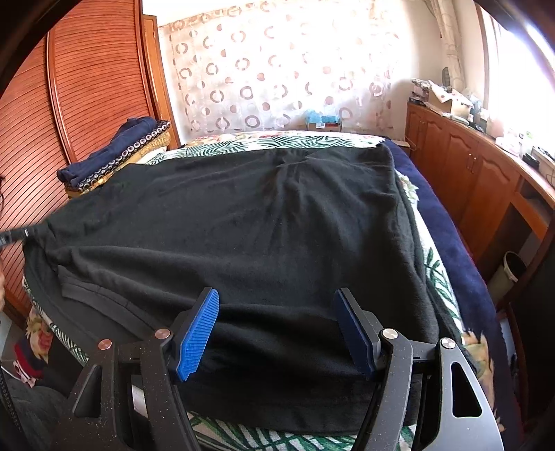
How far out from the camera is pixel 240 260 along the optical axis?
0.175 m

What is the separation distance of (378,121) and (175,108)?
209.6 cm

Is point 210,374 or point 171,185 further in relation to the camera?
point 171,185

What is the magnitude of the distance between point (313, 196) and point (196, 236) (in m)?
0.124

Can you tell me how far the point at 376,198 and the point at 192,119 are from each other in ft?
7.686

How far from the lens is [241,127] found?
1972mm

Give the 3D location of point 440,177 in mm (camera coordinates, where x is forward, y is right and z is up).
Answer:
(1185, 1200, 419)

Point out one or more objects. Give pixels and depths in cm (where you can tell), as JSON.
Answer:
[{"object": "navy blanket", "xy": [451, 243], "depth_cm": 48.6}, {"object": "black garment", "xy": [260, 226], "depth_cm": 20.2}, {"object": "palm-leaf sheet", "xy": [278, 141]}, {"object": "wooden wardrobe", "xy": [87, 87]}]

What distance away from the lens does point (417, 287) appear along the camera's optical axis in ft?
0.354

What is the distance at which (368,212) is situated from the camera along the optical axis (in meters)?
0.191

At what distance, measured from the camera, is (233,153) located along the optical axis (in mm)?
334

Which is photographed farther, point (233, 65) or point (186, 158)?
point (233, 65)

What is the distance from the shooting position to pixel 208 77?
5.286ft

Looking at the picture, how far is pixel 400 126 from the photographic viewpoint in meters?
1.646

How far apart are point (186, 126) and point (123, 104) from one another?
4.222 ft

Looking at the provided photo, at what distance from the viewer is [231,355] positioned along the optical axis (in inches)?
4.53

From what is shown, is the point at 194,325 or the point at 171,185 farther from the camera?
the point at 171,185

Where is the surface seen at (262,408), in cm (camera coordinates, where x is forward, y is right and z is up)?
(9.4, -0.8, -9.9)
